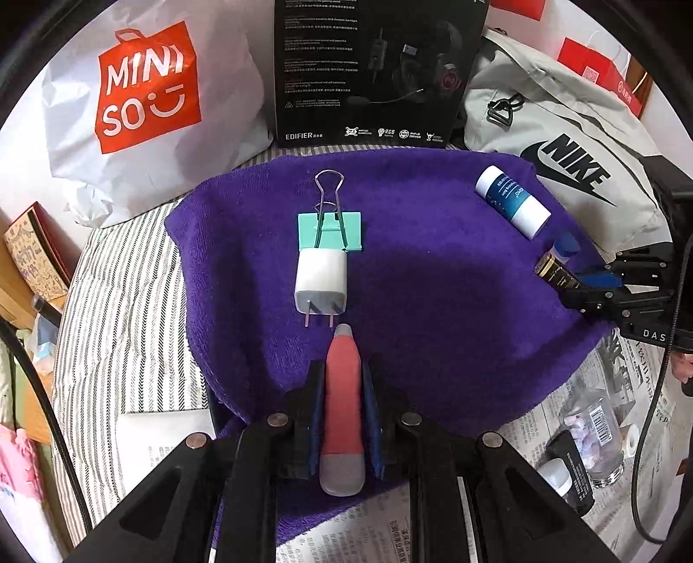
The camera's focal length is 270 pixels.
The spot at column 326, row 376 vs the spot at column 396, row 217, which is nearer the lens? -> spot at column 326, row 376
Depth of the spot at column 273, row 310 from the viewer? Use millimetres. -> 149
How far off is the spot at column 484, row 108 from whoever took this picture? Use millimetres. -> 222
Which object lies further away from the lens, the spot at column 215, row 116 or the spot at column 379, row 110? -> spot at column 379, row 110
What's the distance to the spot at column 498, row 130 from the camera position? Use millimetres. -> 230
